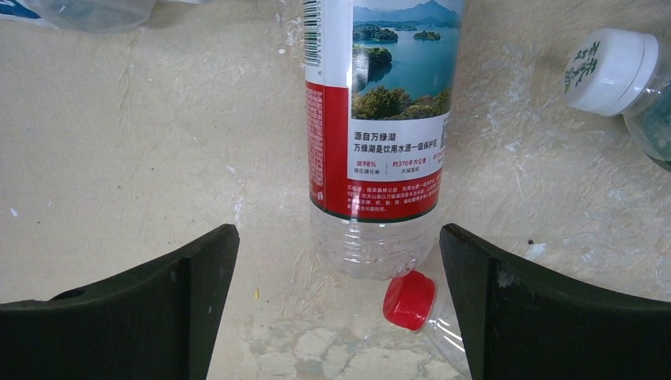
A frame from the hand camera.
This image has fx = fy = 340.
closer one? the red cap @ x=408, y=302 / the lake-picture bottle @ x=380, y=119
lake-picture bottle
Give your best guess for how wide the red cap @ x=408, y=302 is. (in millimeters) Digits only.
26
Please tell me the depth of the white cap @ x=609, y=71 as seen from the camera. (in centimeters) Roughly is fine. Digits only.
12
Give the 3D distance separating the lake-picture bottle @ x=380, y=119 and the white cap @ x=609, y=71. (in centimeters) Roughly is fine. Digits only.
8
